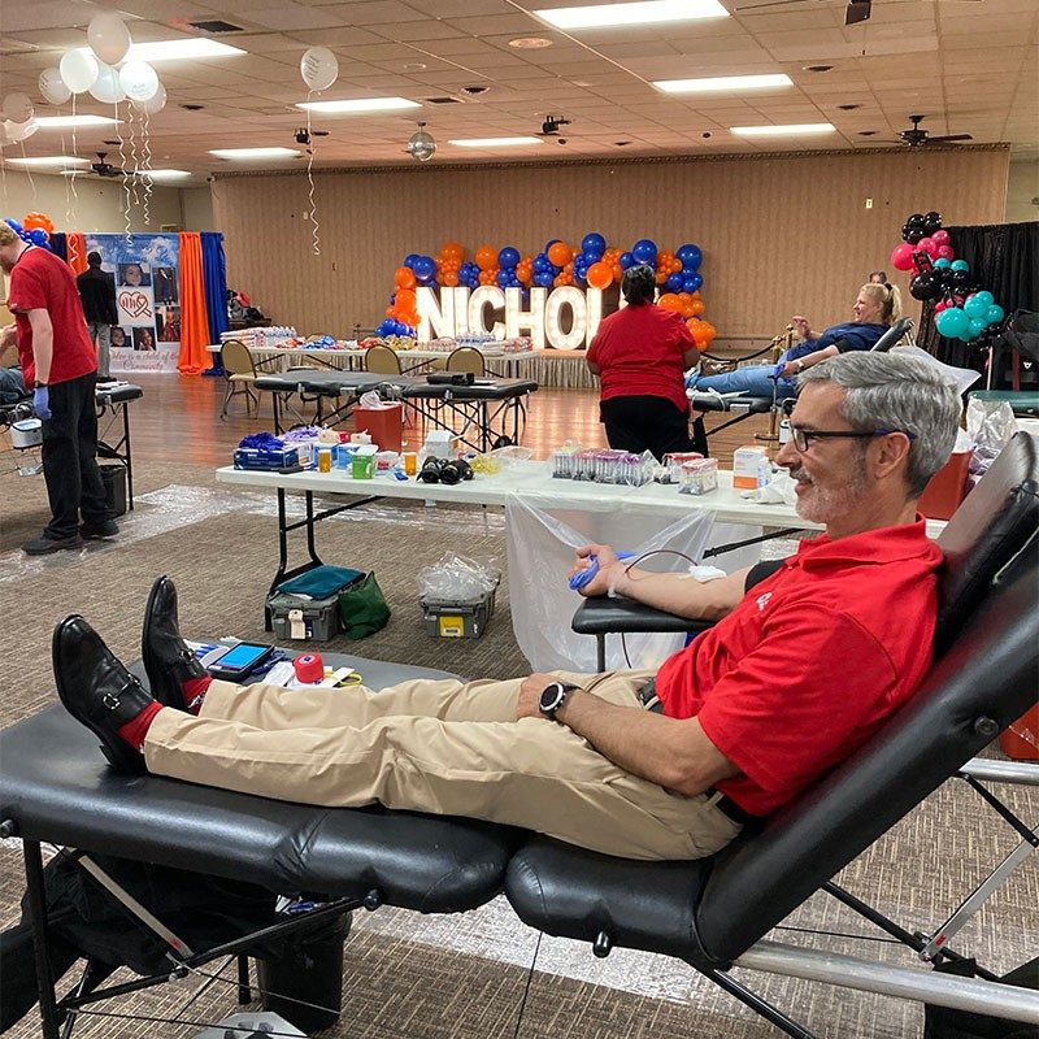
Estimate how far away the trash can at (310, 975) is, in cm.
176.3
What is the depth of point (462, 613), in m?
3.76
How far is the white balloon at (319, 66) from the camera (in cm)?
622.7
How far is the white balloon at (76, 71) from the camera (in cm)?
575.8
